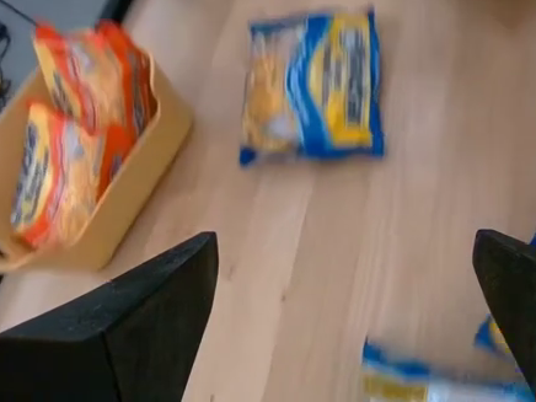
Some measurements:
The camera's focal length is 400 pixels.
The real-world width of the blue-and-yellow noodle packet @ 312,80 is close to 11 centimeters.
